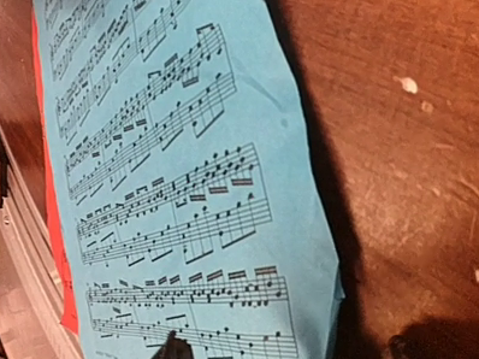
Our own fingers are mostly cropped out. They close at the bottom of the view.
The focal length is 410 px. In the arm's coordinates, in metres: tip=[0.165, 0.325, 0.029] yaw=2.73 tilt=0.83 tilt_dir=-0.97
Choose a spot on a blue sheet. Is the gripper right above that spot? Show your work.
Blue sheet: at (196, 233)
Going straight down, the gripper lands at: (318, 340)
Gap right in the picture ≈ -0.053 m
Gap up in the picture ≈ 0.022 m
Picture right, in the arm's axes = (cos(yaw), sin(yaw)) = (cos(2.73), sin(2.73)) = (-0.916, 0.400)
Picture up, in the arm's axes = (-sin(yaw), cos(yaw)) = (-0.400, -0.916)
Move = gap right × picture right + gap up × picture up = -0.053 × (-0.916, 0.400) + 0.022 × (-0.400, -0.916) = (0.040, -0.041) m
Target = tip + move = (0.165, 0.325) + (0.040, -0.041) = (0.205, 0.284) m
Length of the move = √(0.040² + (-0.041)²) = 0.057 m
Lined up (within 0.02 m)? 0.057 ≥ 0.02, so no
